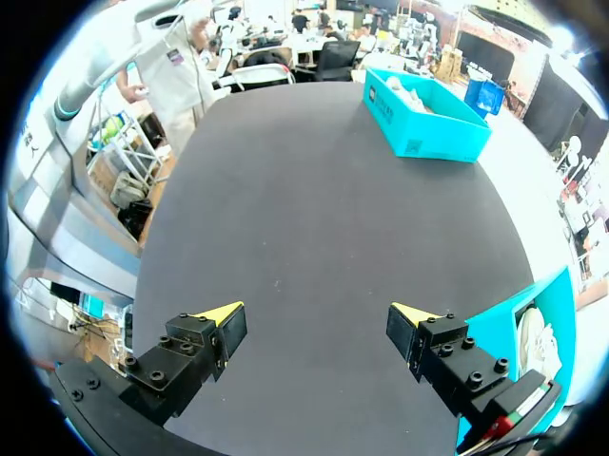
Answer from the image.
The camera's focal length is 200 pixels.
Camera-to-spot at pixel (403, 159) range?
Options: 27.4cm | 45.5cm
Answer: 45.5cm
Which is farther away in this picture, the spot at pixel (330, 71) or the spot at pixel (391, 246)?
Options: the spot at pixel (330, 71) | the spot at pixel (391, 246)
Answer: the spot at pixel (330, 71)
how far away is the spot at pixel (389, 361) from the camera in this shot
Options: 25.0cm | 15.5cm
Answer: 25.0cm
